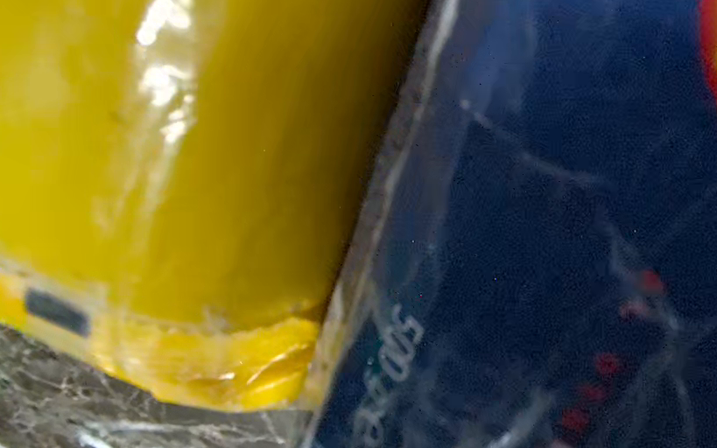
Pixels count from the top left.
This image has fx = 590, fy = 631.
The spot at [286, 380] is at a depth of 110 mm.
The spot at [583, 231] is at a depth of 60 mm.
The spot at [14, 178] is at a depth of 94 mm.
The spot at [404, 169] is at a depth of 70 mm.
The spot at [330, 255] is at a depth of 99 mm.
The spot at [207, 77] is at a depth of 79 mm.
